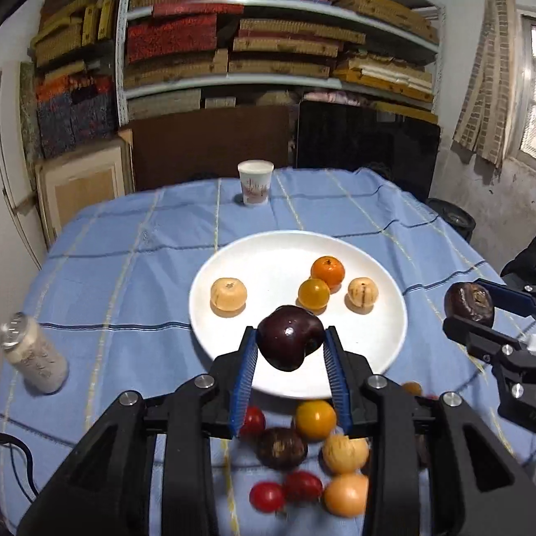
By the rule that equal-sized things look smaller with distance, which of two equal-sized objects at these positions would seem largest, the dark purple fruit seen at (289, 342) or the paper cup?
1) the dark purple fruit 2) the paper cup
1) the dark purple fruit

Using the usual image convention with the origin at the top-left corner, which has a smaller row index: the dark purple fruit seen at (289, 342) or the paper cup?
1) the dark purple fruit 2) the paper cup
2) the paper cup

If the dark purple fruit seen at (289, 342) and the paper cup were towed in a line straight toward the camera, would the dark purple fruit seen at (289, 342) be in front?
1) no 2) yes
2) yes

